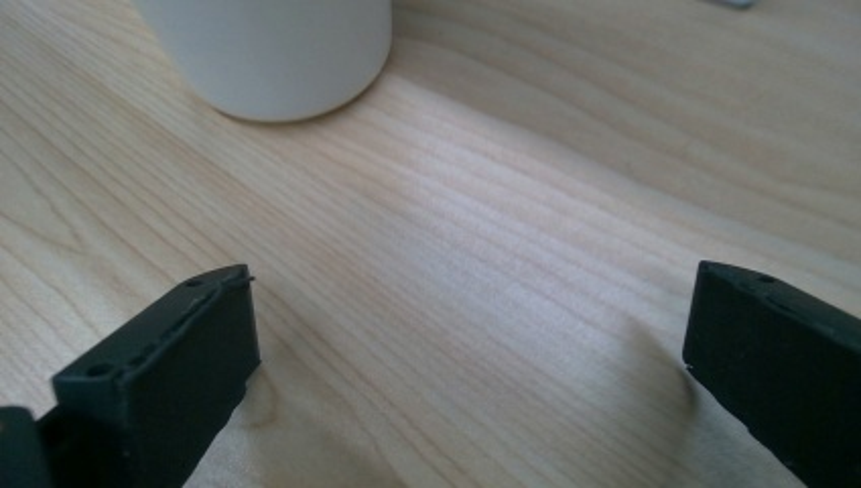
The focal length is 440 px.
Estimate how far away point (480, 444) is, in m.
0.092
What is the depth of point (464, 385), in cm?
9.7
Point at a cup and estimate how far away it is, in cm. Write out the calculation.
Location: (279, 57)
Edges: (175, 61), (384, 61)
Size in pixels = 384 − 175 = 209 px
True size ≈ 5.6 cm
Distance = focal length × true size ÷ size in pixels = 440 × 5.6 ÷ 209 = 11.8 cm
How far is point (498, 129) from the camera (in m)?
0.130
